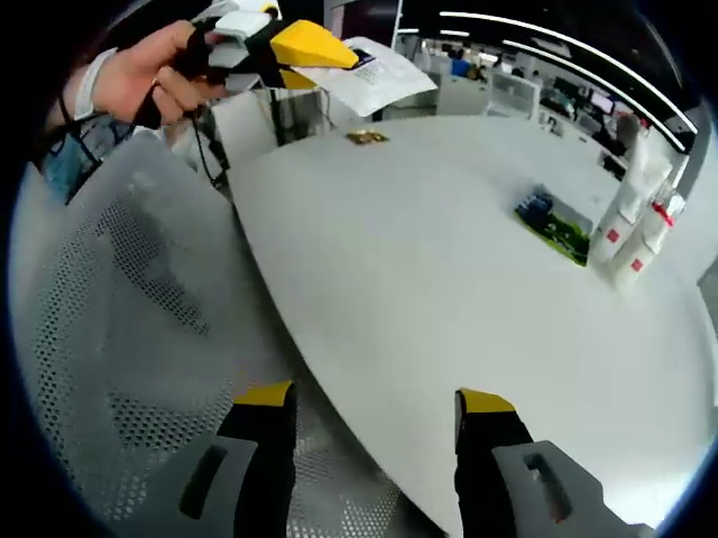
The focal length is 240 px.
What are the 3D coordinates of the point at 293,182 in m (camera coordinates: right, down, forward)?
(-0.104, -0.128, 0.278)

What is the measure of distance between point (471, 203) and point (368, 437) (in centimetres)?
25.9

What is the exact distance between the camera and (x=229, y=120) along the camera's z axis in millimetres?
1032

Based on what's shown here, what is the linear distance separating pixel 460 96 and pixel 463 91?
0.08m

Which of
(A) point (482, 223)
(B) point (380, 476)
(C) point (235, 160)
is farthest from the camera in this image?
(C) point (235, 160)

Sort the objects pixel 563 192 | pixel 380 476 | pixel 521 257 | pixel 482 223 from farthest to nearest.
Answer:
pixel 563 192, pixel 482 223, pixel 521 257, pixel 380 476

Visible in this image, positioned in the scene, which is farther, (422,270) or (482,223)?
(482,223)

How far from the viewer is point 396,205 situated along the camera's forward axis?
245 millimetres

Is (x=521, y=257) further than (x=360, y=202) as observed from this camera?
No

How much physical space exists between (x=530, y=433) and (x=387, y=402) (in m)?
0.11

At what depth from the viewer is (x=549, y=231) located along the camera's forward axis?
230 millimetres

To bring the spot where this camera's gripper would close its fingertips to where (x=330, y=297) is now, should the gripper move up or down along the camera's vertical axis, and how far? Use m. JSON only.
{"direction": "up", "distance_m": 0.042}

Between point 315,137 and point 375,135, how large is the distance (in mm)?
111

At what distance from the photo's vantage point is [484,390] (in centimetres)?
13.6

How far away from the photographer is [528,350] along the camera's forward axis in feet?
0.49

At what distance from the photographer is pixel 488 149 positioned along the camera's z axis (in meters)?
0.37

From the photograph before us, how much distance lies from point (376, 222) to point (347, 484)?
0.22 metres

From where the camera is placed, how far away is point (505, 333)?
0.16m

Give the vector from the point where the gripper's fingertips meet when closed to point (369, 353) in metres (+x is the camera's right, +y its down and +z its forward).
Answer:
(-0.014, -0.007, 0.025)

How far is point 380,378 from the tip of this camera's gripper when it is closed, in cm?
1.8

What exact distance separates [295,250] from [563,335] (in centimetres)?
25.5

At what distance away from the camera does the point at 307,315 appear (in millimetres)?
169

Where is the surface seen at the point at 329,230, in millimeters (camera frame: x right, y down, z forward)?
(-42, -48, 222)

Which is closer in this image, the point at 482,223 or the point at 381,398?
the point at 381,398

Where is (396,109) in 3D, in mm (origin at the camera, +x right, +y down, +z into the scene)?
(318, -2382, 2668)

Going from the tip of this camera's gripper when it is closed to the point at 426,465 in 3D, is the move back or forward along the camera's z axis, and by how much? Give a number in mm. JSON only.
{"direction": "back", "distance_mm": 19}

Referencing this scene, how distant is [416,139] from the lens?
0.37 meters
